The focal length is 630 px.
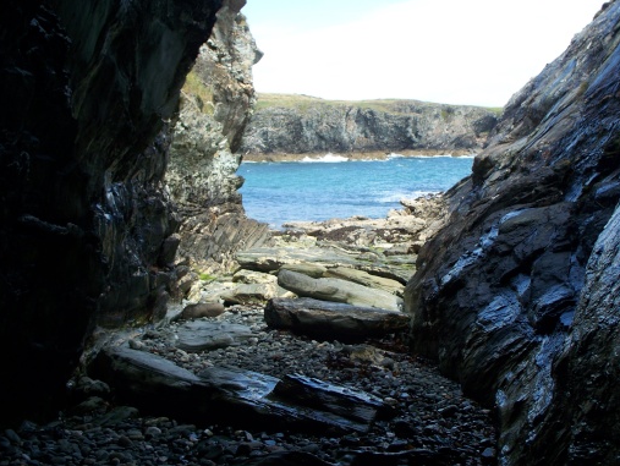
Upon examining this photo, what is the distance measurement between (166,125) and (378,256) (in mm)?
11725

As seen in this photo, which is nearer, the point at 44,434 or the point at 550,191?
the point at 44,434

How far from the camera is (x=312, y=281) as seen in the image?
17.7 m

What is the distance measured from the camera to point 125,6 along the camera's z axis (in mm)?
10281

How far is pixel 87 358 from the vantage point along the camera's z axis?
10823 mm

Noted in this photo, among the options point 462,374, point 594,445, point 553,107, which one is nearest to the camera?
point 594,445

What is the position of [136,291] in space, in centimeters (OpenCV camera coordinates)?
(-377, 127, 1379)

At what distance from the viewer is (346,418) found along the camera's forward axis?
8.36m

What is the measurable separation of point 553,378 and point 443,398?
298 cm

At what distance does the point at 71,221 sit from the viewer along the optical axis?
28.0 feet

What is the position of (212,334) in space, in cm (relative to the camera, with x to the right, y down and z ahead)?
(-203, 210, 1318)

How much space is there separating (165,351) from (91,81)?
5.08 metres

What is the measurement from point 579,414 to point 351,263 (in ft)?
57.0

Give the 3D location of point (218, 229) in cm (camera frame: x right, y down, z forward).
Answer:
(-373, -15, 2570)

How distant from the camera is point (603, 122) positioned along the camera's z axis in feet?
42.8

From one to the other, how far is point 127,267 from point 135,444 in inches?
243

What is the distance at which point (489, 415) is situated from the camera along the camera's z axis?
8.74m

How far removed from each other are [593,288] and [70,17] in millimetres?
7172

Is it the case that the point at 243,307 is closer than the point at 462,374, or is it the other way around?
the point at 462,374

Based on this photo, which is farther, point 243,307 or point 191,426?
point 243,307

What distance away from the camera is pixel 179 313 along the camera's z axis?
16017mm

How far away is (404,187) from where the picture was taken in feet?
261

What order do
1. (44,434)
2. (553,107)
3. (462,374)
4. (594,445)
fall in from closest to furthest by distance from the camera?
(594,445) → (44,434) → (462,374) → (553,107)
